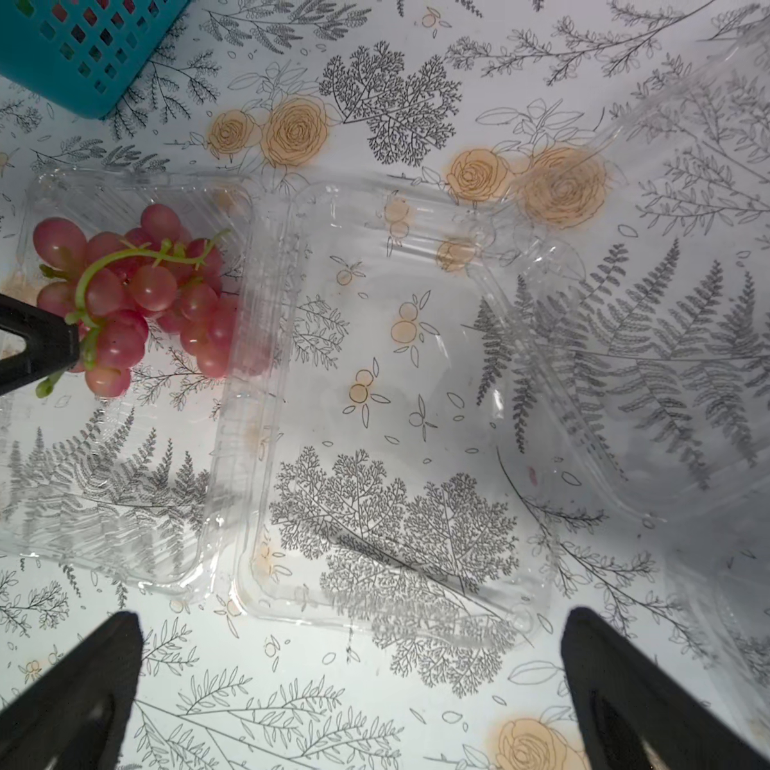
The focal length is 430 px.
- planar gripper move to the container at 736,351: right: 16 centimetres; up: 2 centimetres
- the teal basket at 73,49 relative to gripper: left: 15 centimetres; up: 14 centimetres; forward: 22 centimetres
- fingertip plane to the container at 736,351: 11 centimetres
